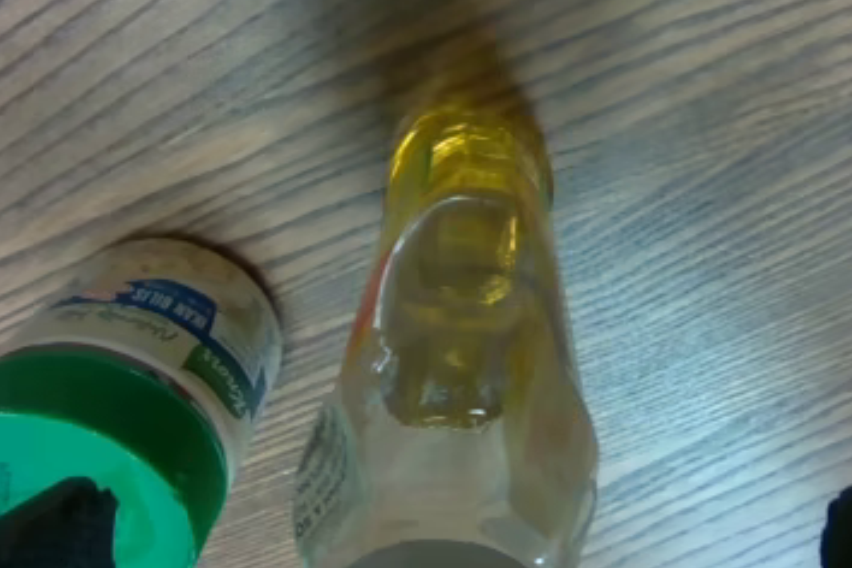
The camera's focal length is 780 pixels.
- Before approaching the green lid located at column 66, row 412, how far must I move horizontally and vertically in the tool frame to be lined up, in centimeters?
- Left by 8.8 cm / down by 2.9 cm
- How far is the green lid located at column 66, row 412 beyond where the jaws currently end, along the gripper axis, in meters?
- 0.058 m
